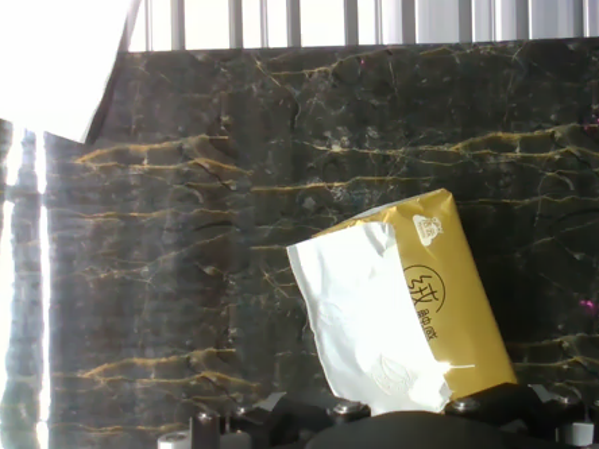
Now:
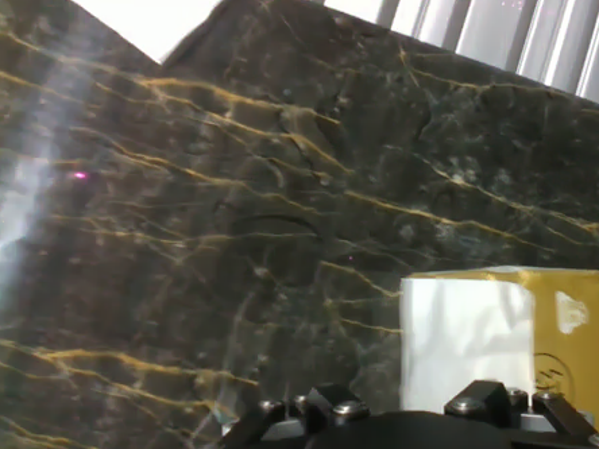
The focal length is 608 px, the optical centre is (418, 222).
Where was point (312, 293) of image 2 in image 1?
[252, 273]
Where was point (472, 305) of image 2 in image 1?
[347, 249]
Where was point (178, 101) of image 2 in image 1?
[107, 165]
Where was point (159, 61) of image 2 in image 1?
[82, 141]
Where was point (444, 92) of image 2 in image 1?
[302, 82]
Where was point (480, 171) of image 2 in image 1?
[352, 135]
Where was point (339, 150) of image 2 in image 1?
[235, 159]
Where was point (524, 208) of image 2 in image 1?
[396, 152]
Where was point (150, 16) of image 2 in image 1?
[64, 110]
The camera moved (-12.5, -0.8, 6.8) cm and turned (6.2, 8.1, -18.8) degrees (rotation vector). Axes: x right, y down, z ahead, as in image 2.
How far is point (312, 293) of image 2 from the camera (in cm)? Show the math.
Match in image 1: (252, 273)
Lens distortion: small
Without the rotation = (252, 273) rotated by (-6.2, -8.1, 18.8) degrees = (135, 269)
Parallax in x = 135 - 312 = -177 px
Pixels from centre = 135 - 418 = -283 px
Depth = (focal length × move right - pixels from centre × move ahead) / parallax = (608 × (-12.5) - (-283) × 6.8) / (-177) = (-7600 - (-1924.4)) / (-177) = -5675.6 / (-177) = 32.1 cm
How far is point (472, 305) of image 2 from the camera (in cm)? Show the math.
Match in image 1: (347, 249)
Lens distortion: small
Without the rotation = (347, 249) rotated by (-6.2, -8.1, 18.8) degrees = (242, 276)
Parallax in x = 242 - 472 = -230 px
Pixels from centre = 242 - 418 = -176 px
Depth = (focal length × move right - pixels from centre × move ahead) / parallax = (608 × (-12.5) - (-176) × 6.8) / (-230) = (-7600 - (-1196.8)) / (-230) = -6403.2 / (-230) = 27.8 cm
